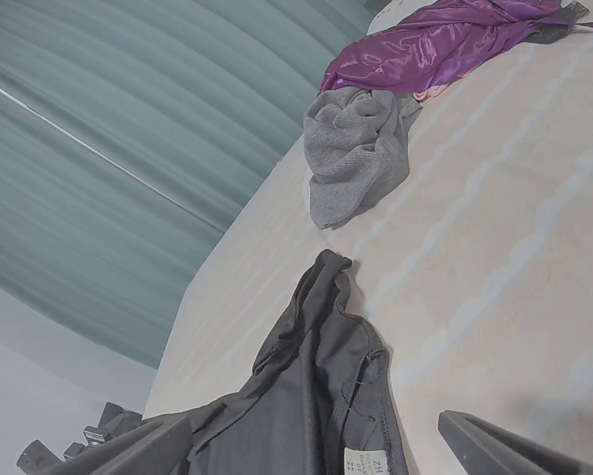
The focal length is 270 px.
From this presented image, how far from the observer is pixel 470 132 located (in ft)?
0.824

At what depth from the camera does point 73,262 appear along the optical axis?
1.680 meters

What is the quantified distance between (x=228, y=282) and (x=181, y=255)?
3.974 ft

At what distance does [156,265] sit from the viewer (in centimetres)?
177.7

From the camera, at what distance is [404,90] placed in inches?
14.99

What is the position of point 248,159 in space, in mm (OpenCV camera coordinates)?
(-269, -448, 1545)

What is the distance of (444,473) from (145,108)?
1768 millimetres

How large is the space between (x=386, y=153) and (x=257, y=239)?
0.466 metres

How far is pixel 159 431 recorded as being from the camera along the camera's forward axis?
0.068 meters

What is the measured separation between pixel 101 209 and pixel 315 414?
6.253 ft

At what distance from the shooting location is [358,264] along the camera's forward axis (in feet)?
0.920

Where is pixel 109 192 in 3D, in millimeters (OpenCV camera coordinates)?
(-1161, -312, 1522)

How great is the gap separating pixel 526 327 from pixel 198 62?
64.92 inches

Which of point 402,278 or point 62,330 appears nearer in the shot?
point 402,278

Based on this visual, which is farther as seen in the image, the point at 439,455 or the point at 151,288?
the point at 151,288

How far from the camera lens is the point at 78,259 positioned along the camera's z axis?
65.98 inches

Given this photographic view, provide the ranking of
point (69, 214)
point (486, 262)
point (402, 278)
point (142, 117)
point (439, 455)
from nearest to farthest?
point (439, 455), point (486, 262), point (402, 278), point (142, 117), point (69, 214)

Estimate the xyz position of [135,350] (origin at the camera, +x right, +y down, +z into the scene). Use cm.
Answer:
(-145.8, 95.1, 208.9)

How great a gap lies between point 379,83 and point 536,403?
42.0 centimetres

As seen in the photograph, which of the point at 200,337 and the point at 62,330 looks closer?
the point at 200,337

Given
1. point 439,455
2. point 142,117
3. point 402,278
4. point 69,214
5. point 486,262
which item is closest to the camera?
point 439,455

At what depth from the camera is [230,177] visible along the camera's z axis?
5.181 ft

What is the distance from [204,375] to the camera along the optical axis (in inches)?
18.53
